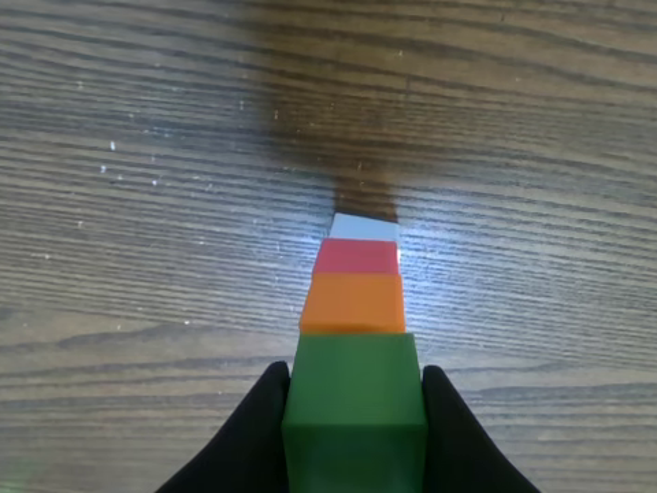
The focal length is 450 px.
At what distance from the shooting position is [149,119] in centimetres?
17.1

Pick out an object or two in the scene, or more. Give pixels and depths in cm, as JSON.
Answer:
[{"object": "green cube", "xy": [352, 410], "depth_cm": 7.9}]

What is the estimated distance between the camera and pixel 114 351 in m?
0.216

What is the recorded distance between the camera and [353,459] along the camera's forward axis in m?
0.078

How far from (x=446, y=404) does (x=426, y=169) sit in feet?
0.355

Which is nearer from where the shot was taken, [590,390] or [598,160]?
[598,160]

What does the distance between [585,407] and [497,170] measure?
124mm

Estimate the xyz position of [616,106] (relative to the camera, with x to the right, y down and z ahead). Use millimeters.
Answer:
(101, -49, 150)

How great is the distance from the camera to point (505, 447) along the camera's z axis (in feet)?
0.704

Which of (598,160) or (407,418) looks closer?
(407,418)

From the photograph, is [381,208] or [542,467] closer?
[381,208]

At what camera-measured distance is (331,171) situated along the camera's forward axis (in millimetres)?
171

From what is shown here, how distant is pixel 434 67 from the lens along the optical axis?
152mm

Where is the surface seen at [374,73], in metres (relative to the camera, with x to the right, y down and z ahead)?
(0.016, -0.060, 0.155)

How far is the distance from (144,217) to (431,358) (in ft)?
0.447

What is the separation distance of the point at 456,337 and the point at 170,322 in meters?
0.128

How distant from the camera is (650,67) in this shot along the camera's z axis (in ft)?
0.471

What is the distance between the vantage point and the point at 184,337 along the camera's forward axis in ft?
0.684
